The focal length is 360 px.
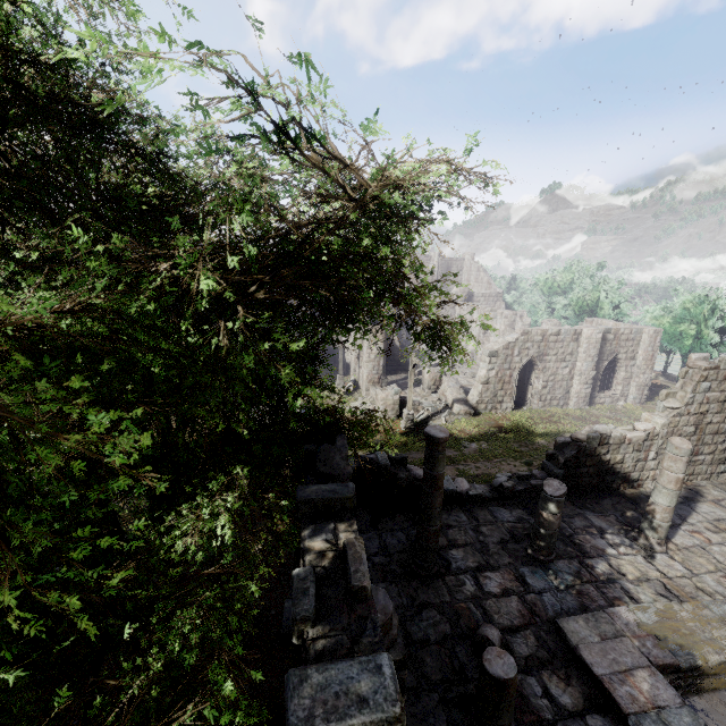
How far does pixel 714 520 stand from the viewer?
38.8 ft

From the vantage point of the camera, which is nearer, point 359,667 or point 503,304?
point 359,667

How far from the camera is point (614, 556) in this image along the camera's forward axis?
10.2 meters

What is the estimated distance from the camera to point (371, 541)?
10.5 meters

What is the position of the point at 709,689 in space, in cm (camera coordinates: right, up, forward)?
(693, -652, 726)

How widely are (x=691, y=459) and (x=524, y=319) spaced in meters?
29.1

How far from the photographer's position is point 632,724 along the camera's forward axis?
6.18 meters

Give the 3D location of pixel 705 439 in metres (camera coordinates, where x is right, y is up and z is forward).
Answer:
(12.61, -2.82, 13.38)

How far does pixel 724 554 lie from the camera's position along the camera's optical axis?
10.4 m

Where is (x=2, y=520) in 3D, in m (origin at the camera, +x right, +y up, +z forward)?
(-1.65, -0.72, 1.66)

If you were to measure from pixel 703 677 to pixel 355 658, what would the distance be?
915 cm

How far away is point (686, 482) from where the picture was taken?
45.2 feet

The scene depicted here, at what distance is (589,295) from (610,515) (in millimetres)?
30012

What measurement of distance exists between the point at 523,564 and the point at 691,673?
351 centimetres

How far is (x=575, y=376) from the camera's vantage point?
84.7 feet

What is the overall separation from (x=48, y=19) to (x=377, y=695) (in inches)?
216

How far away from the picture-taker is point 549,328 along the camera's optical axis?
24844mm

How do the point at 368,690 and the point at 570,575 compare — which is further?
the point at 570,575

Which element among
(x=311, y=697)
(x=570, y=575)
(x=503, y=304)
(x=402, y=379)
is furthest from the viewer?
(x=503, y=304)

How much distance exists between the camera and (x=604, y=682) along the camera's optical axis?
6793mm

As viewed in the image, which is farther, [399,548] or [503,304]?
[503,304]

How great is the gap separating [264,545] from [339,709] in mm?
11819

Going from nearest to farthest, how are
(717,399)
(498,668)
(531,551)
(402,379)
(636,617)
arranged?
(498,668), (636,617), (531,551), (717,399), (402,379)
